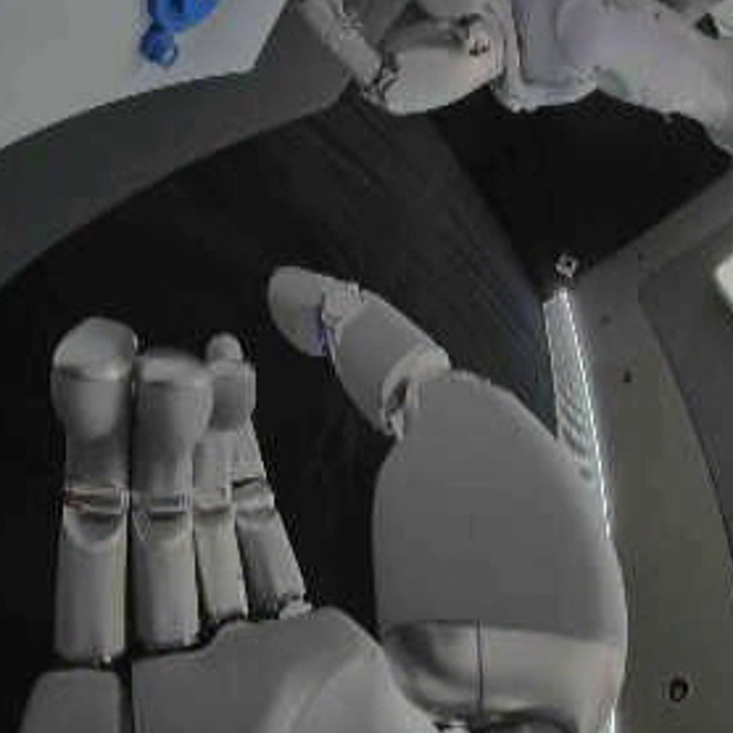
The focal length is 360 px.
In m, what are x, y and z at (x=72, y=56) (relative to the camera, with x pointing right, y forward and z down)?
(-0.156, 0.128, -0.147)

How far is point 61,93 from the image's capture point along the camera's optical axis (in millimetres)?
138

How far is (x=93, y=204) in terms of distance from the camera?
253mm

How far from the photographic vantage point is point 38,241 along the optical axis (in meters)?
0.204

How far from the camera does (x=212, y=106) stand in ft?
1.096

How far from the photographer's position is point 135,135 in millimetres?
249

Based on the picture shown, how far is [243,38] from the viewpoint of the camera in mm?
275

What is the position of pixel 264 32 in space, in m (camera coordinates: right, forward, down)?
(-0.092, 0.299, -0.277)

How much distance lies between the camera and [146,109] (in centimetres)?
23.7

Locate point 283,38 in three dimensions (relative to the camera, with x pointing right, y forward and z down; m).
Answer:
(-0.085, 0.348, -0.312)

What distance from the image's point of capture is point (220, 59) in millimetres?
270

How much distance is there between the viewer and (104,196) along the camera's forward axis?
26.2 centimetres
